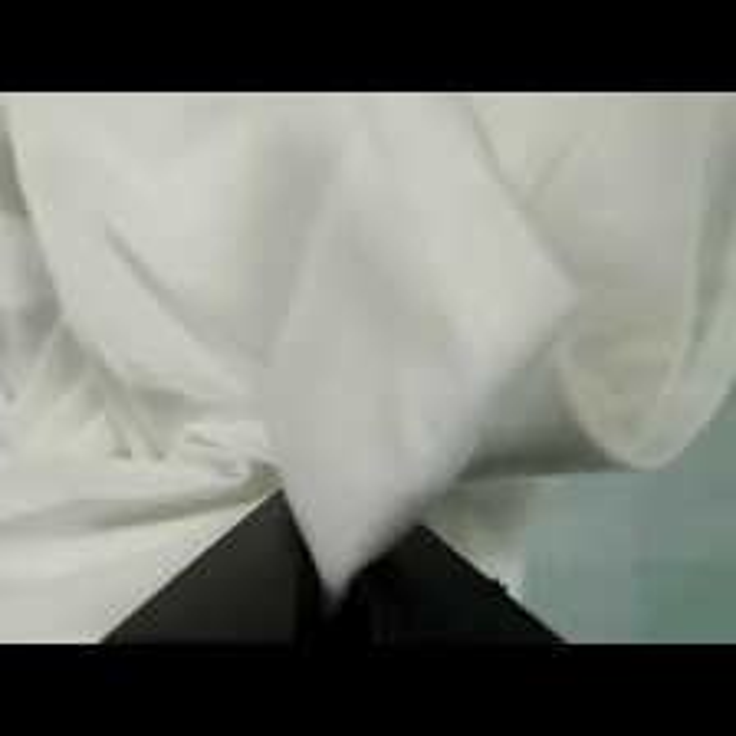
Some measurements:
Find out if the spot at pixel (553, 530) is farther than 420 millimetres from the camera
no
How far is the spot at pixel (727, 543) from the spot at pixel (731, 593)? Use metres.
Straight line: 0.012 metres.
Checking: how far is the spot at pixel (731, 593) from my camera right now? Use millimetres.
The camera is 192 millimetres from the spot at pixel (731, 593).
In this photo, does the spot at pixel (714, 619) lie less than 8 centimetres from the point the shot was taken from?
no
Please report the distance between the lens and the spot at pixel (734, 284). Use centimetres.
19.2 centimetres or so.
